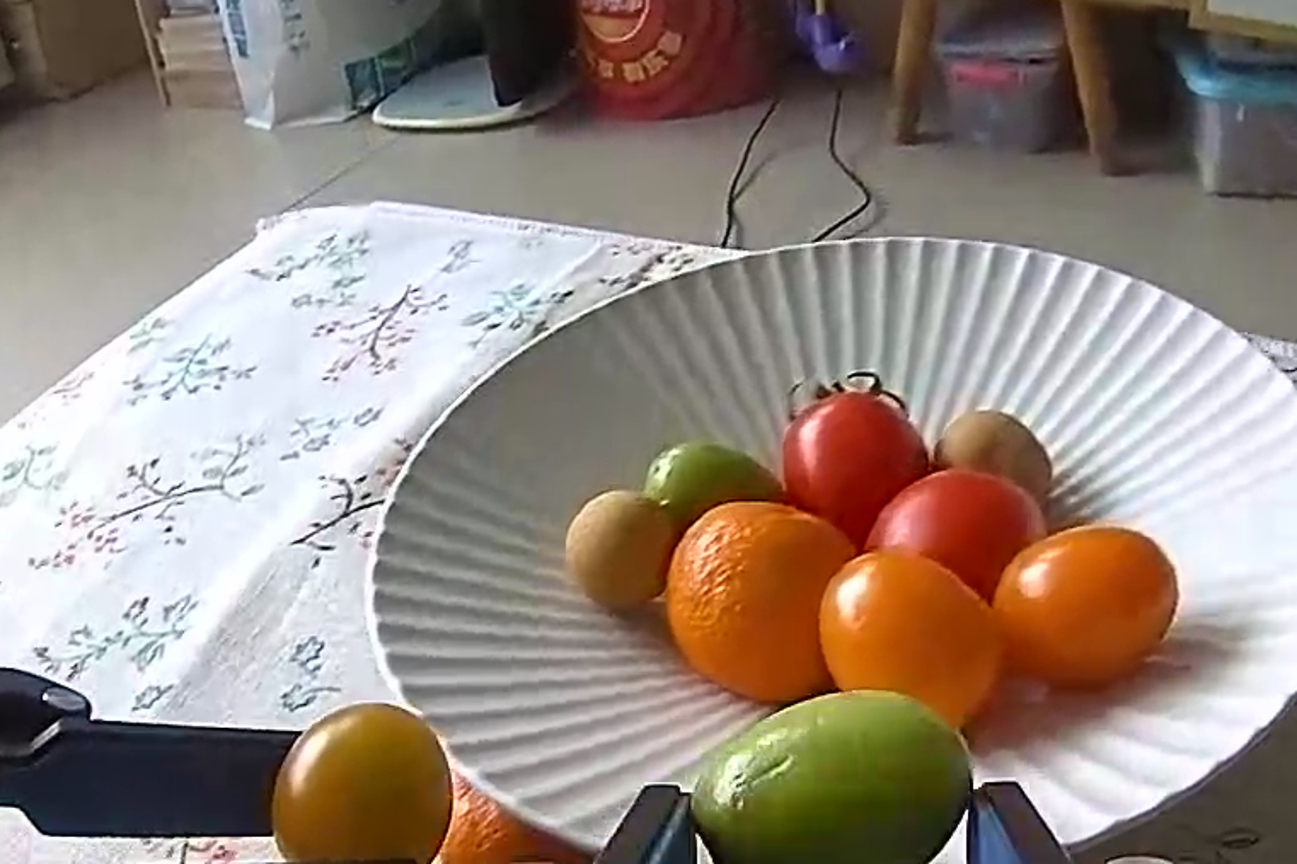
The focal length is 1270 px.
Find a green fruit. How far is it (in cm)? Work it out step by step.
Position in the image: (834, 798)
Endpoints: (714, 860), (960, 737)
Span in the image = sqrt((960 - 714)^2 + (860 - 737)^2) = 275 px
Actual span: about 3.0 cm
Distance from the camera = focal length * actual span / span in the image = 1270 * 3.0 / 275 = 13.9 cm
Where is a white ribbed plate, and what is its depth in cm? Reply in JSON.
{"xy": [1164, 421], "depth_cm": 29.7}
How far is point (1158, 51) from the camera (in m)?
1.170
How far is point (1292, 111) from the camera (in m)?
1.094
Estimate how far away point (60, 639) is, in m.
0.310
